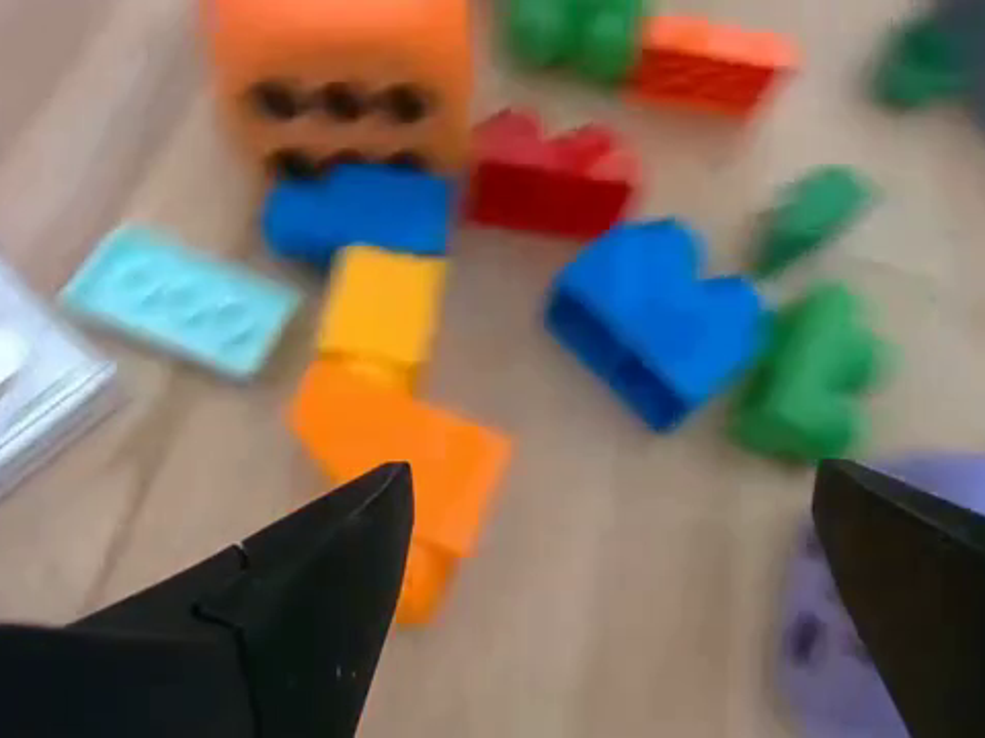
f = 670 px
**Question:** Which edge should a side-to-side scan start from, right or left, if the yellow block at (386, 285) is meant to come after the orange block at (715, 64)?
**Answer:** right

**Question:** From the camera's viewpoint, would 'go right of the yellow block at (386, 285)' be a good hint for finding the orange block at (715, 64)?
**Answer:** yes

